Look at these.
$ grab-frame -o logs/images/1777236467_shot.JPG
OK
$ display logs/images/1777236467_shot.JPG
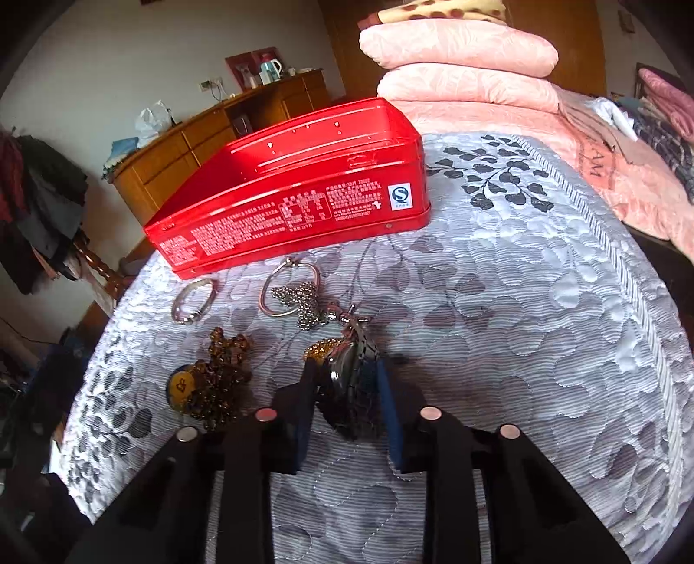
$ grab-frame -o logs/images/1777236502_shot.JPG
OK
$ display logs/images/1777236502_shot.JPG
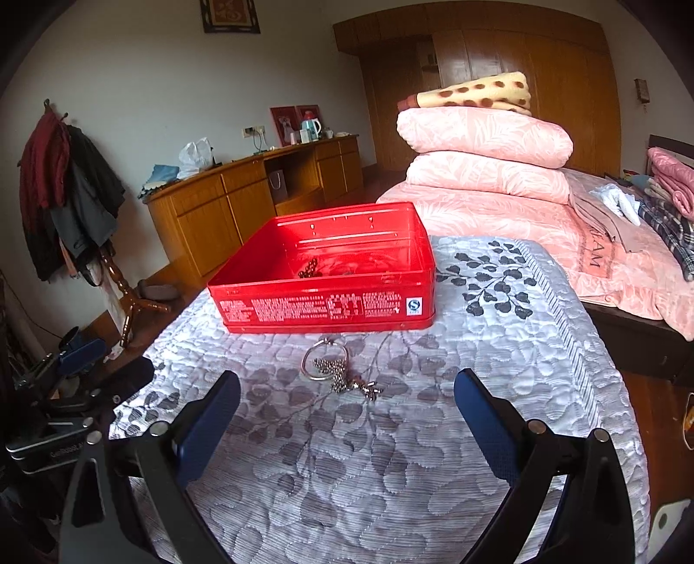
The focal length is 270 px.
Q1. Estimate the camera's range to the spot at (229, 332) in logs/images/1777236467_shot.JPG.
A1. Estimated at 17.1 cm.

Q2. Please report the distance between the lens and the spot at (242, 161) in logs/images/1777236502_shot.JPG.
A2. Somewhere near 154.2 cm.

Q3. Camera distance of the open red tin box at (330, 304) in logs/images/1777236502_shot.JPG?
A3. The open red tin box at (330, 304) in logs/images/1777236502_shot.JPG sits about 25.7 cm away.

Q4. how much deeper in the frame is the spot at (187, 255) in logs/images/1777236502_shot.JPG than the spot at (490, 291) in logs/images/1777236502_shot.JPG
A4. by 112.3 cm

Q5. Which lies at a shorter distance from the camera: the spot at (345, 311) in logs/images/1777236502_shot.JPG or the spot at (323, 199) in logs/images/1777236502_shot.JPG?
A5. That's the spot at (345, 311) in logs/images/1777236502_shot.JPG.

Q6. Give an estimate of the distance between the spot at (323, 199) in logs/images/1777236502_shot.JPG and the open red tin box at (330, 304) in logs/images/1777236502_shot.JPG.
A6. It comes to 229.2 cm.

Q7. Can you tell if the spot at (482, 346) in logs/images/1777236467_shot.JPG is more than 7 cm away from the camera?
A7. Yep

